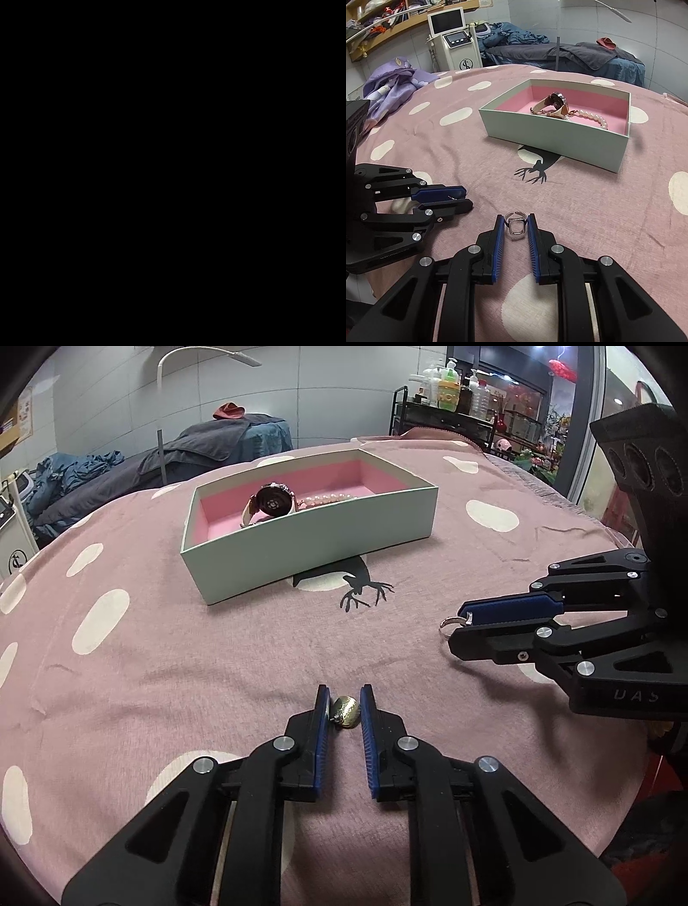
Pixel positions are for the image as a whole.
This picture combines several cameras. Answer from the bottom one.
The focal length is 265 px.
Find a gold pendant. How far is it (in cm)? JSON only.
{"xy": [348, 711], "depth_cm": 11.7}
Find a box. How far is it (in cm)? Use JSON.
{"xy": [326, 540], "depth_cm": 18.4}
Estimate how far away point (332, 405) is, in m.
1.022
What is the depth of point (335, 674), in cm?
13.6
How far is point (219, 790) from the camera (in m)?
0.061
